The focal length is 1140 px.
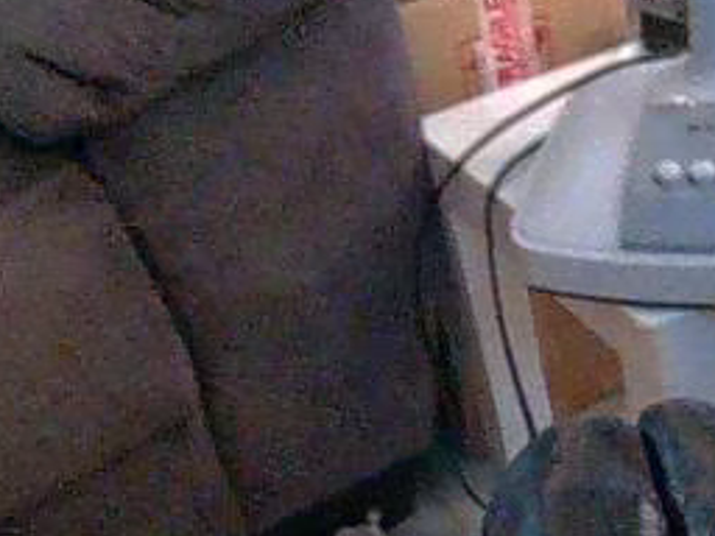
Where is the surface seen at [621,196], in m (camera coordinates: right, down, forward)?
(0.138, -0.037, 0.583)

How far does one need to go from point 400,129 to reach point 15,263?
0.851 feet

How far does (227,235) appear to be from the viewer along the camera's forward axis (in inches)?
29.68

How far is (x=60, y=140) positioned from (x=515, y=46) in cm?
35.5

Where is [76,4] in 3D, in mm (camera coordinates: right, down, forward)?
(-146, -139, 656)

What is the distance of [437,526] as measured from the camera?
0.924 meters

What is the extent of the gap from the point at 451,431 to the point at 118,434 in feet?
1.027

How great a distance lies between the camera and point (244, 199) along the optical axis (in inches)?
29.52

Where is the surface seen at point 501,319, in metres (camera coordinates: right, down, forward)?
(0.101, 0.037, 0.790)

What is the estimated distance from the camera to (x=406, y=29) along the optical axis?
0.847 m

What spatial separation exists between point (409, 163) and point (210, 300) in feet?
0.538

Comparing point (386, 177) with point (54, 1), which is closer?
point (54, 1)

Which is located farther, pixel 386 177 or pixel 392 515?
pixel 392 515

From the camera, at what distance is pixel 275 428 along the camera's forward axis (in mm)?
826

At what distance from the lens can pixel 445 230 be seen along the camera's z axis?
2.682ft

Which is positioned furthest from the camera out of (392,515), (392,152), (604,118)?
(392,515)

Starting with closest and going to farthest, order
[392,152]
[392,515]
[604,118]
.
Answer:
[604,118] → [392,152] → [392,515]

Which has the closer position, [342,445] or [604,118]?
[604,118]

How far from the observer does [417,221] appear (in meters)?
0.817

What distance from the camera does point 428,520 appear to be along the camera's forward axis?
93.3 centimetres

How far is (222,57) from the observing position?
0.697m

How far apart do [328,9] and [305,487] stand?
34.9 cm

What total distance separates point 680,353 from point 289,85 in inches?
12.01
